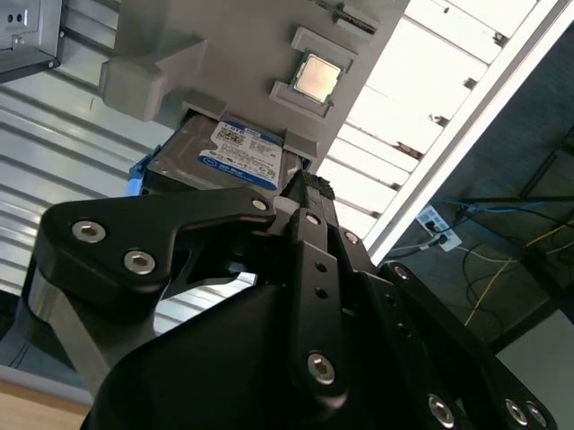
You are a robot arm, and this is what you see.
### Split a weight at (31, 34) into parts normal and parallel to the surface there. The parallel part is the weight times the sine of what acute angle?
Approximately 87 deg.

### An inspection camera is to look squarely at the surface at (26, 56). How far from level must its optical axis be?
Approximately 0 deg.

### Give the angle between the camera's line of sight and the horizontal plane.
Approximately 58 deg.

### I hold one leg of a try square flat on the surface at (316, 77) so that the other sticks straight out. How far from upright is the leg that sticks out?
Approximately 1 deg.

